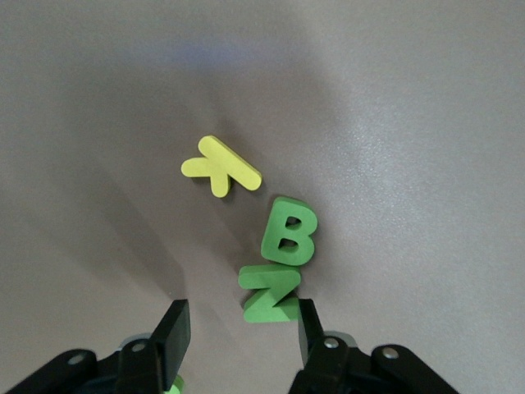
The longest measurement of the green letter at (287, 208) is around 32 millimetres.
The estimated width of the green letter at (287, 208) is 21 millimetres.
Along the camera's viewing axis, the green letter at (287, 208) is 149 millimetres out.
